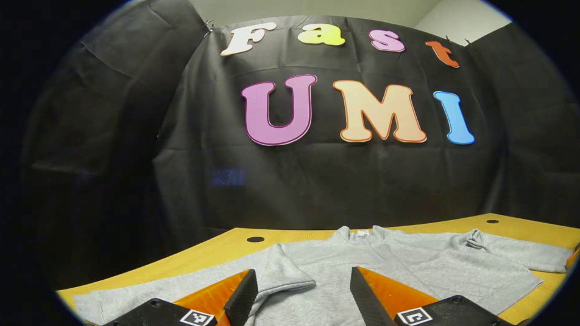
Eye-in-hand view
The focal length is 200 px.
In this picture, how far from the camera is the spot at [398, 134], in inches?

That's 23.4 inches.

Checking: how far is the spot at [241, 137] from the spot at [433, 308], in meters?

It comes to 0.763 meters.

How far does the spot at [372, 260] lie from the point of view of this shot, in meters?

0.291 meters from the camera.

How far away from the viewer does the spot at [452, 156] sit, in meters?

0.550 meters, roughly.

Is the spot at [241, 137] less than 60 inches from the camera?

Yes.

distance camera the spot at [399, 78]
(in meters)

0.638 meters, roughly.

